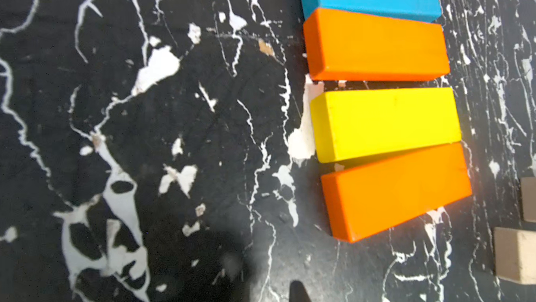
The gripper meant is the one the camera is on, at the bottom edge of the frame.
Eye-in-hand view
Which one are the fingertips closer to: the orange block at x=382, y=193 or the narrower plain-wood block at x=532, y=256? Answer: The orange block
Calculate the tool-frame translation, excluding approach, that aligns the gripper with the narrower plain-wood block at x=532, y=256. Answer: Right 0.161 m, then down 0.042 m
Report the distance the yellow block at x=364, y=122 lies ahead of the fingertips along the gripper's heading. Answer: Around 0.051 m
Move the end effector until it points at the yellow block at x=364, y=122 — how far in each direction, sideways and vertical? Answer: Right 0.043 m, then up 0.042 m
